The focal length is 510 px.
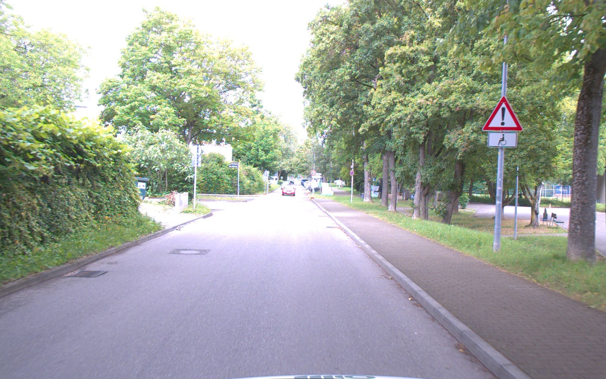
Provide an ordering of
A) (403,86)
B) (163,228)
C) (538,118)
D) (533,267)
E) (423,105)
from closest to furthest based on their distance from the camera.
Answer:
1. (533,267)
2. (163,228)
3. (423,105)
4. (538,118)
5. (403,86)

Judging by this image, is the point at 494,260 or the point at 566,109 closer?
the point at 494,260

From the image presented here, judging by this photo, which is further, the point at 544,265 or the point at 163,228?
the point at 163,228

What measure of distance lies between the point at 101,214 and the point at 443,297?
28.4ft

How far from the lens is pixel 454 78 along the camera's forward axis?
18953 millimetres

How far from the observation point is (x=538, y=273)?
325 inches

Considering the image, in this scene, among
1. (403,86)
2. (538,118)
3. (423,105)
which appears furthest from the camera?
(403,86)

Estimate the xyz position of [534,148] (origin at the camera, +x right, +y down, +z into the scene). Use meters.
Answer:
(7.57, -1.20, 17.02)

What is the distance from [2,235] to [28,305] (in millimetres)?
2336

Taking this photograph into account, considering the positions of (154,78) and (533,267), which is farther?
(154,78)

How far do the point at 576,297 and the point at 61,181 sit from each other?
957cm

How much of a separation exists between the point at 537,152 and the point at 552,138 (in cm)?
1680

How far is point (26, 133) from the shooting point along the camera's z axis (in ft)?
28.1

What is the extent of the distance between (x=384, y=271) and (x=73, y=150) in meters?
6.80

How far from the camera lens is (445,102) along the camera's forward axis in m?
17.2

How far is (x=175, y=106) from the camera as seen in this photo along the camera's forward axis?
39.4m

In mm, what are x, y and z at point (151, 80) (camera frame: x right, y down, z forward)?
(-10959, -7042, 35661)

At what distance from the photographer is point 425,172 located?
1962 centimetres

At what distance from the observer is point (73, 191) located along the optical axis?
1084cm

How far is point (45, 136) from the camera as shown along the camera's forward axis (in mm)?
9548

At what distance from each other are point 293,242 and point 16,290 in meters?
7.62

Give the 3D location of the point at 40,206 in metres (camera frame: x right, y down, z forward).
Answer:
(-4.89, 0.35, 9.33)

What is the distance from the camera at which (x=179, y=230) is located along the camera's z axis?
52.9 feet
